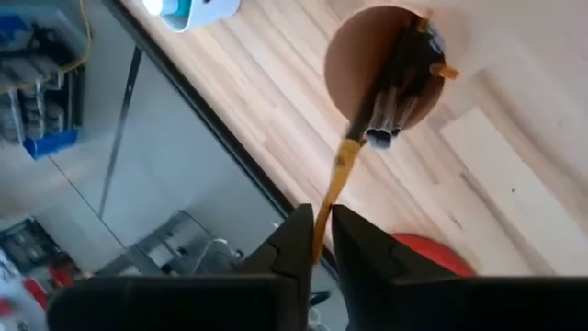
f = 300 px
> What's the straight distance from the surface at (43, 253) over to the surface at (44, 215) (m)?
Roughly 0.74 meters
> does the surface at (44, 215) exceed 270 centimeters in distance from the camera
Yep
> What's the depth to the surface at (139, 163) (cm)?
Roughly 268 centimeters
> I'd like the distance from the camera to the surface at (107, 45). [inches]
Roughly 82 inches
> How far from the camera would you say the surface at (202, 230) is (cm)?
Roughly 259 centimeters
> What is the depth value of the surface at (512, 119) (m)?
Roughly 0.26 meters
